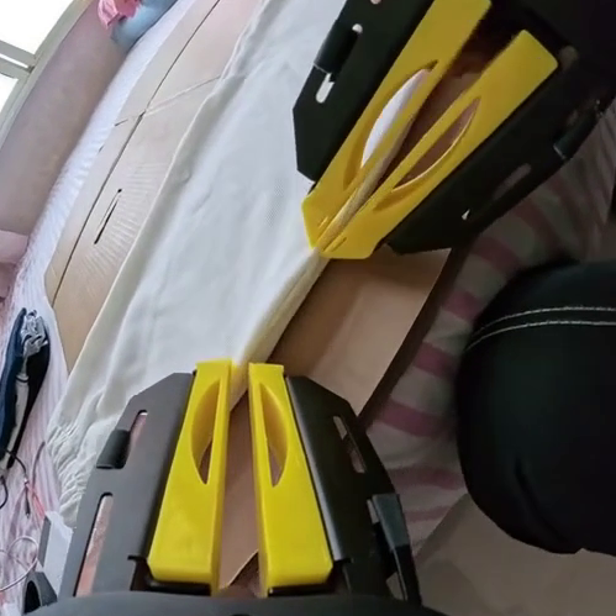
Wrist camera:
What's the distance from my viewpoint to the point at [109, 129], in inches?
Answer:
The depth at the point at [109, 129] is 44.3 inches.
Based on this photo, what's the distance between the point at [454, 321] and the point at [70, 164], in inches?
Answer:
The actual distance between the point at [454, 321] and the point at [70, 164] is close to 81.1 inches.
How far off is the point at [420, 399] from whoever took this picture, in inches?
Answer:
The picture puts the point at [420, 399] at a depth of 8.0 inches.
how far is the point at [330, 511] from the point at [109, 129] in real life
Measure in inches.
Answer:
In the real scene, the point at [109, 129] and the point at [330, 511] are separated by 59.1 inches, point to point.
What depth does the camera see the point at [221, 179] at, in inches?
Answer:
From the viewpoint of this photo, the point at [221, 179] is 13.1 inches away.
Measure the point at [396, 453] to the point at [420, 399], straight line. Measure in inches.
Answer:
The point at [396, 453] and the point at [420, 399] are 1.4 inches apart.
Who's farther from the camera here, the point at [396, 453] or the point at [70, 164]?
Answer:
Out of the point at [396, 453] and the point at [70, 164], the one further from the camera is the point at [70, 164].
